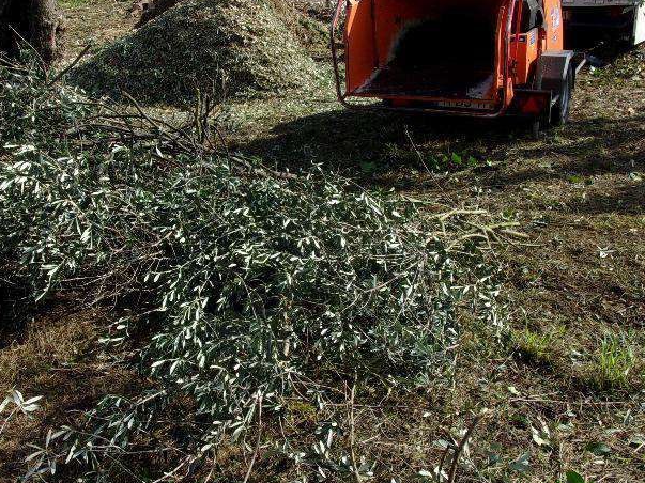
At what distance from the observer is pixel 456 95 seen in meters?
6.03

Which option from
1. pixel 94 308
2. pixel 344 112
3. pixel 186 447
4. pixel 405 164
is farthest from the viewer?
pixel 344 112

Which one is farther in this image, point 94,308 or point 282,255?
point 94,308

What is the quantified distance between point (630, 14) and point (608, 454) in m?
7.85

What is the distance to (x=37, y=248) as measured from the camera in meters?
2.99

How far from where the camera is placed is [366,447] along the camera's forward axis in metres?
2.91

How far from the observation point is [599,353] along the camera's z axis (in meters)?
3.52

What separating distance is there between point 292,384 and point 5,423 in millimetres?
1305

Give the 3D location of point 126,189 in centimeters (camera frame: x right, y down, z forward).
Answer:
(-95, -25, 344)

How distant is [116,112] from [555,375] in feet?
8.79

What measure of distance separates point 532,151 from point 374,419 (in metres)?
4.04

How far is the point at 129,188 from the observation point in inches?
137

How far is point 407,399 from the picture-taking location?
322 cm

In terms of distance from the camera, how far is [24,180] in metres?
3.05

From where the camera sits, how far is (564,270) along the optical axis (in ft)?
14.2

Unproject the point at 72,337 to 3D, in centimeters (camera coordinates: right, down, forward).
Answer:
(-129, 49, 368)

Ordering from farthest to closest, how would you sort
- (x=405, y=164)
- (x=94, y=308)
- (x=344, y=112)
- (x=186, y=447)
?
(x=344, y=112)
(x=405, y=164)
(x=94, y=308)
(x=186, y=447)

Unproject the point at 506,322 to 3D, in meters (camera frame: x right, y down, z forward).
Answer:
(0.93, 0.41, 3.74)

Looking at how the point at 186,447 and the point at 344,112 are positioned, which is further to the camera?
the point at 344,112

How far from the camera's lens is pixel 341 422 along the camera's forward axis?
3.00m

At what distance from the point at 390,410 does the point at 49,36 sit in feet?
15.8

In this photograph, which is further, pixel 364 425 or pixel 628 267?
pixel 628 267

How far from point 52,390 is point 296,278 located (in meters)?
1.27
